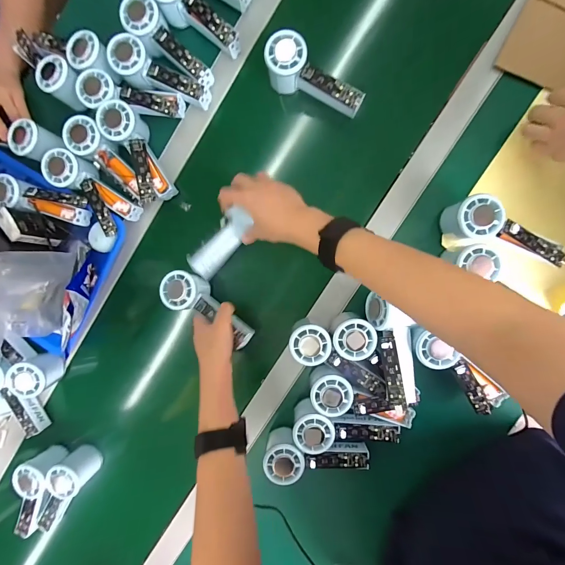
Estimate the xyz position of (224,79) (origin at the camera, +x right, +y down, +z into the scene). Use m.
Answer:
(-0.094, -0.325, 0.481)

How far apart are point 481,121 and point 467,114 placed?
2.2 cm

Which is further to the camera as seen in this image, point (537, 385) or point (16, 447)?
point (16, 447)

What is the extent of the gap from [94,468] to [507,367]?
61.0 centimetres

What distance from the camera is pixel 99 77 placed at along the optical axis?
450 millimetres

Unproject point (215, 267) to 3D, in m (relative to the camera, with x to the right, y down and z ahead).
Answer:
(-0.103, -0.024, 0.463)

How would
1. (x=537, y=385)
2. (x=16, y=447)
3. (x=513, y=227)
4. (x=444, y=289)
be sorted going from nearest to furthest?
1. (x=537, y=385)
2. (x=444, y=289)
3. (x=513, y=227)
4. (x=16, y=447)

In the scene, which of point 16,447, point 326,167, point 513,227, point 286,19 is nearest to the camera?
point 513,227

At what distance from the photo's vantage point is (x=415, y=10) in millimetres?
737

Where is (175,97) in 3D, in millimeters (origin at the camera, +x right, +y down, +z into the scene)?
(-165, -286, 462)

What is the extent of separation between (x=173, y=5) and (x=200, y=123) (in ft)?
0.528

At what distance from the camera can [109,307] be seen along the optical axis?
21.21 inches

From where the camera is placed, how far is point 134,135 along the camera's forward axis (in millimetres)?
455

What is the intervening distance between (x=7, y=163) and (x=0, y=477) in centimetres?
56.5

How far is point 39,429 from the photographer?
1.649ft

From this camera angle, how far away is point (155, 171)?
468 millimetres

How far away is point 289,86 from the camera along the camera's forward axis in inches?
17.96

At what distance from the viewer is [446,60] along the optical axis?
76.5cm

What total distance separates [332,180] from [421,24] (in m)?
0.472

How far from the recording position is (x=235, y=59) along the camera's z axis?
1.559ft

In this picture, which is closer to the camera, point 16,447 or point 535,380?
point 535,380

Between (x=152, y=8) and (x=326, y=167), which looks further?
(x=326, y=167)

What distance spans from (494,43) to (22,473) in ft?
3.141
